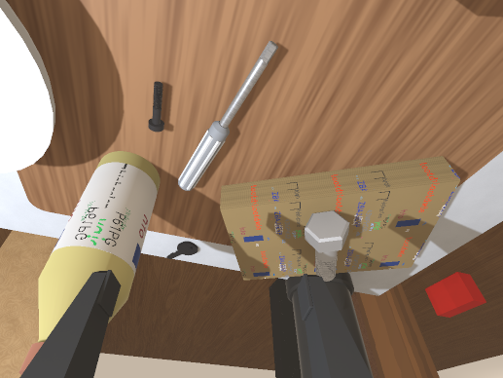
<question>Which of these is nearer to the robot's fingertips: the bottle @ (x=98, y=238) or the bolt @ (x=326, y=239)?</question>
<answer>the bottle</answer>
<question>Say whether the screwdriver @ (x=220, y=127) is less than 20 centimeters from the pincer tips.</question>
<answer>yes</answer>
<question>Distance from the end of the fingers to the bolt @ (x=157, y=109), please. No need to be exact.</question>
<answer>13 centimeters</answer>
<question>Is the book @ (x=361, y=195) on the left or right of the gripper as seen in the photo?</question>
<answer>right</answer>
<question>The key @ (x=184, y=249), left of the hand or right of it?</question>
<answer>left</answer>
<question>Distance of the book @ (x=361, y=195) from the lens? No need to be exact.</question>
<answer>22 centimeters</answer>
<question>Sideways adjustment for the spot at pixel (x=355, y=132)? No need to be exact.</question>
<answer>10 centimeters to the right</answer>
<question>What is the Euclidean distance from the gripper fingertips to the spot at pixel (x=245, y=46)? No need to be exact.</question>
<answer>14 centimeters</answer>
